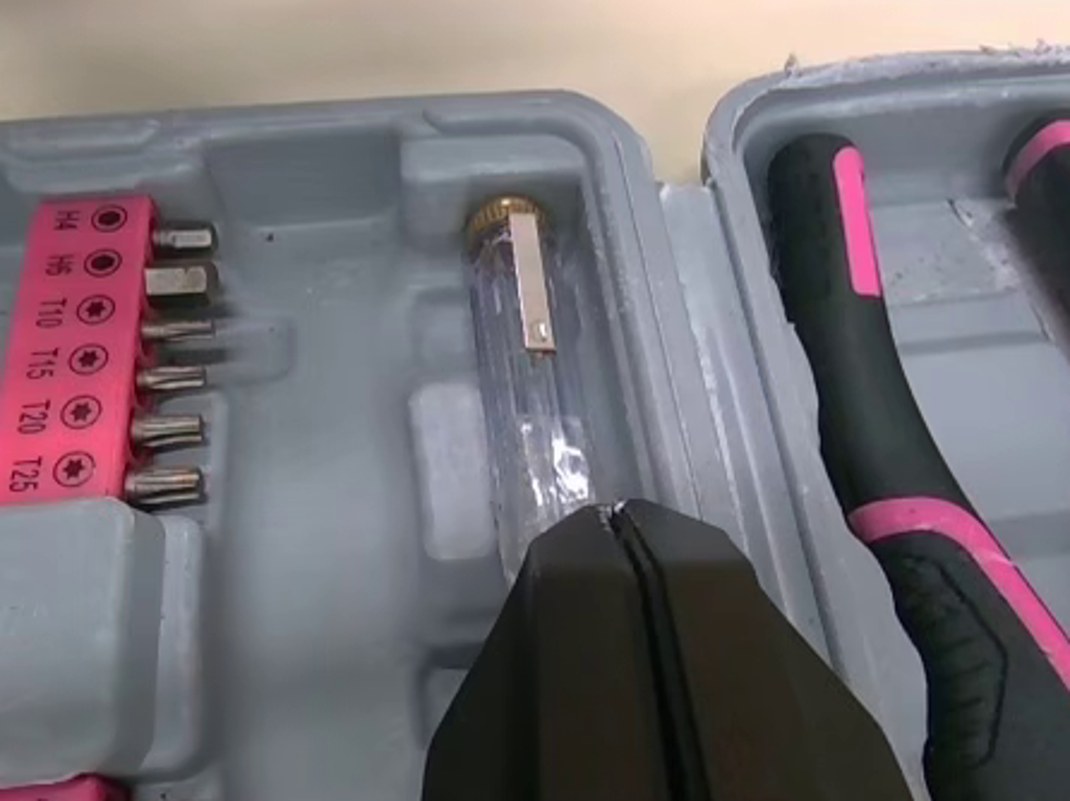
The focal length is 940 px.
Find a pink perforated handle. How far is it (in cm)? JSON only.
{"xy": [73, 341], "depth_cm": 11.9}
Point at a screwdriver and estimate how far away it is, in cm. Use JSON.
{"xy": [1049, 792], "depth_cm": 9.3}
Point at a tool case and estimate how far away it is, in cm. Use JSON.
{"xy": [334, 576], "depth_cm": 11.5}
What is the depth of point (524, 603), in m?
0.077
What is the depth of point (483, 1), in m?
0.174
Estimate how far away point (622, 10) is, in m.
0.174
